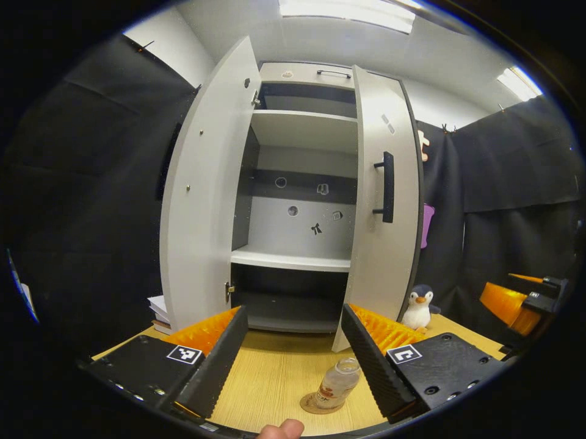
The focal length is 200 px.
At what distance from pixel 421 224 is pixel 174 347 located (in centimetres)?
51.5

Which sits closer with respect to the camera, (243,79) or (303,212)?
(243,79)

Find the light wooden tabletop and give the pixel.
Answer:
(272,378)

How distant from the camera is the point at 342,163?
695 millimetres

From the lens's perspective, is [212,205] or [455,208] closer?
[212,205]

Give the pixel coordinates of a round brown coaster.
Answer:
(310, 405)

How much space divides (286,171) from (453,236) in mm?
851

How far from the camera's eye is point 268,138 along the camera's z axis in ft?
2.046

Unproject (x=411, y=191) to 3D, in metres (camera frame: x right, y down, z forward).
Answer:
(0.281, -0.078, 0.398)

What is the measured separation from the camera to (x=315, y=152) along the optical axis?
2.272ft

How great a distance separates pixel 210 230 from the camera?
31.4cm

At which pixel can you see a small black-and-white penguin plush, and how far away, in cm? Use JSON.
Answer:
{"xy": [417, 308], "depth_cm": 51.9}

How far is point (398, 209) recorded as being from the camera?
14.73 inches

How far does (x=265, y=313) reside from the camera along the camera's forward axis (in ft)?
1.656

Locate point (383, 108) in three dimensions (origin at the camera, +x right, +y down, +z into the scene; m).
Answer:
(0.211, -0.298, 0.355)

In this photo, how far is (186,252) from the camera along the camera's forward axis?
0.230m

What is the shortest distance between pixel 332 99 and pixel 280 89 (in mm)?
176

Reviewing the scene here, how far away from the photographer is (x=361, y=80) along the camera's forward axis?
1.076ft

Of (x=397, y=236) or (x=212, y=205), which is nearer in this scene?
(x=212, y=205)

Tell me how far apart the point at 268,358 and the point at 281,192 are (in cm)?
62.4
